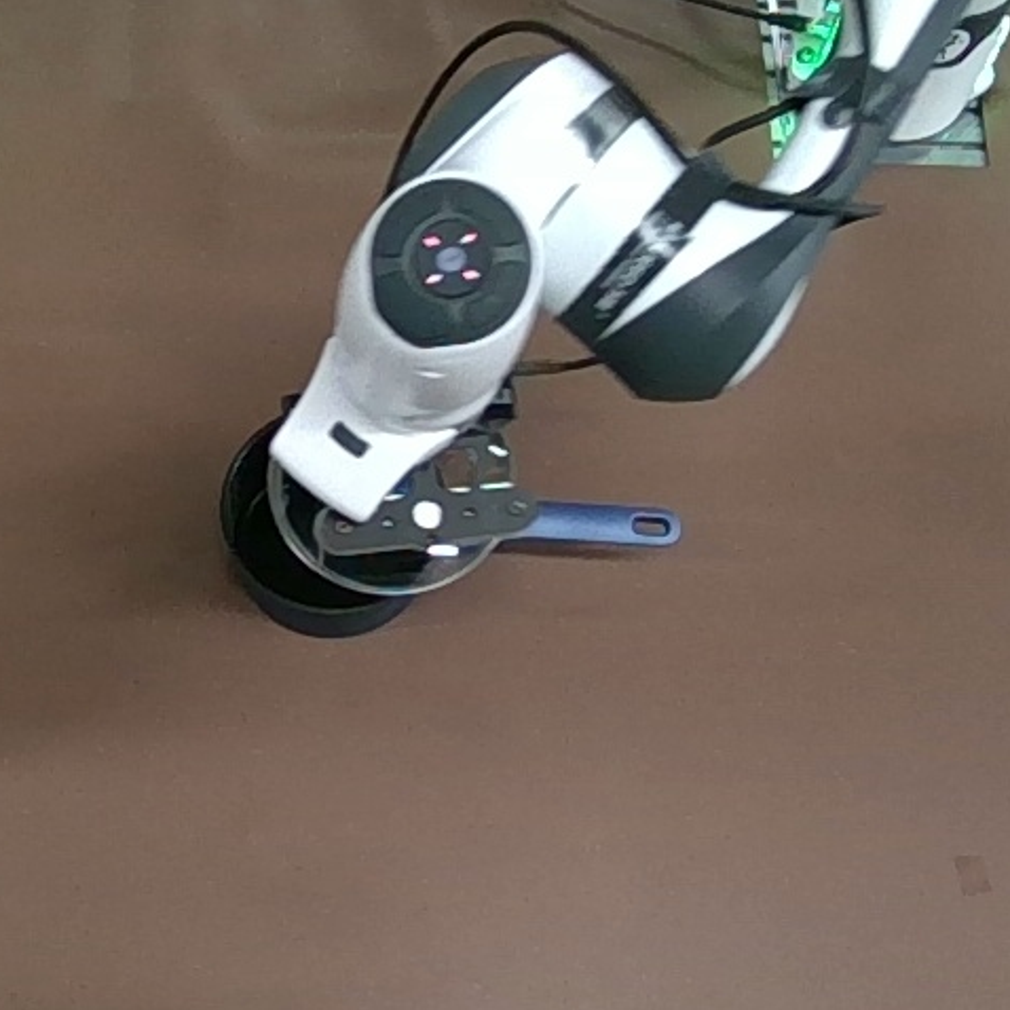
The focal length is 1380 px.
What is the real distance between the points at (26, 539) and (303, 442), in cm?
48.2
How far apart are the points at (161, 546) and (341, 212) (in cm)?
34.5
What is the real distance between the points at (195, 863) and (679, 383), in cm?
57.4
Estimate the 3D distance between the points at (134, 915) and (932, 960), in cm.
59.4
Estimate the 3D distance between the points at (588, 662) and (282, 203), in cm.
48.6
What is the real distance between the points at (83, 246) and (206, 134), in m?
0.152
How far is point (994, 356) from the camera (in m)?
1.180
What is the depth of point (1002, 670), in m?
1.095
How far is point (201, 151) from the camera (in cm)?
123.6
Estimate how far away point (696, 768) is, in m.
1.067
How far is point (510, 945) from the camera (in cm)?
102.8
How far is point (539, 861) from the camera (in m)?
1.046
